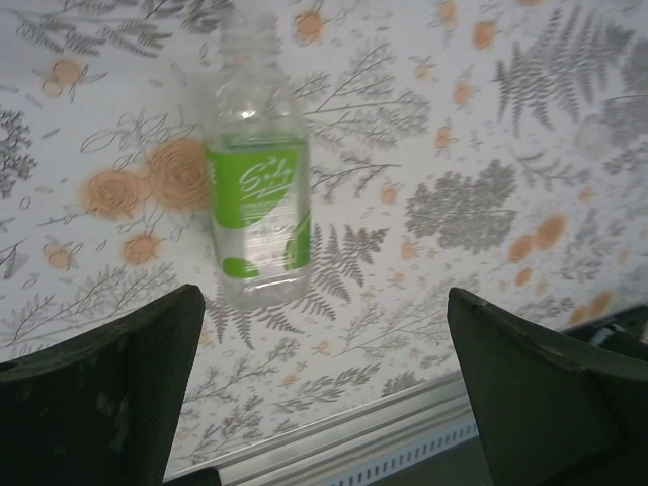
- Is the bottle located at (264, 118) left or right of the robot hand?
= left
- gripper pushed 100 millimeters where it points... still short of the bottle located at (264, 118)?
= Yes.
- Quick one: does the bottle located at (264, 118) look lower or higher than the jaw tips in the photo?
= Higher.
